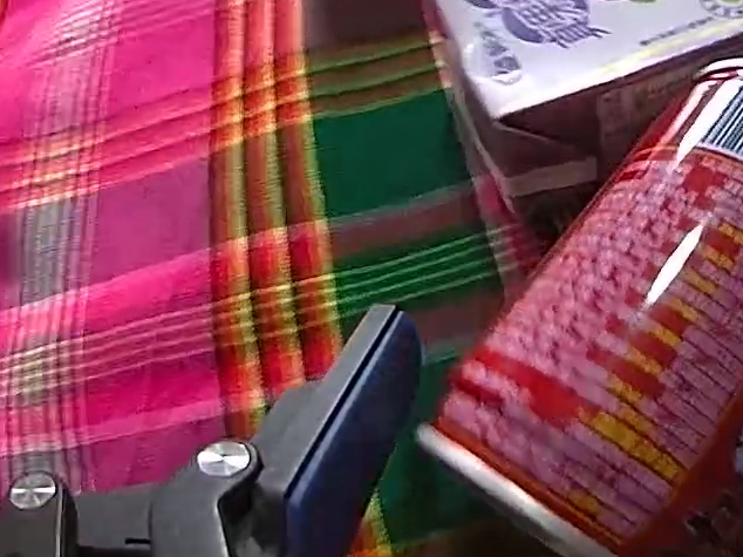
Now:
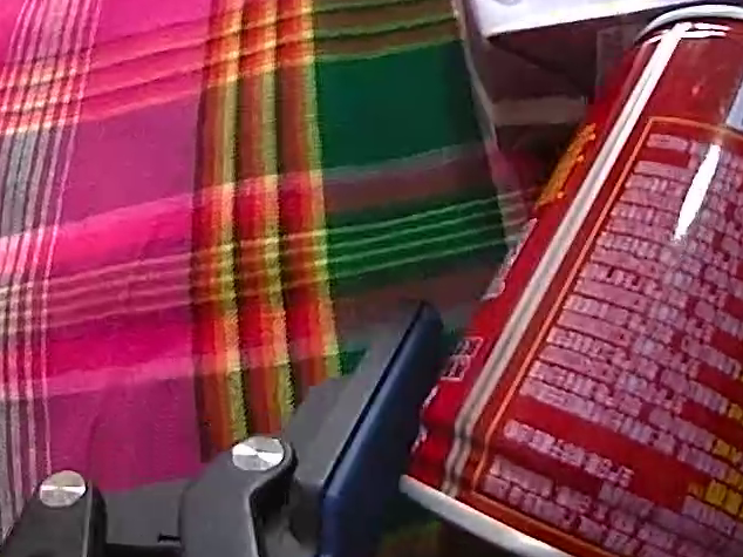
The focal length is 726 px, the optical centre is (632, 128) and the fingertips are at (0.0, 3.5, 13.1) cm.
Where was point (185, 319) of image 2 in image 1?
[211, 364]
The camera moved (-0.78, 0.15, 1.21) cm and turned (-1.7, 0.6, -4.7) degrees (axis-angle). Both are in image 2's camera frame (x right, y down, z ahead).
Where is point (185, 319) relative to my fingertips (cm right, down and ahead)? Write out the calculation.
Match in image 1: (211, 364)
Lens distortion: too large to triangulate
Depth ≈ 12.1 cm
Right of the camera ≈ -8.9 cm
Down from the camera ≈ 3.8 cm
Offset = (right, down, depth) − fingertips = (-8.9, 3.8, 12.1) − (0.0, 3.5, 13.1) = (-8.9, 0.3, -1.0) cm
Is that point where the fingertips would close? no
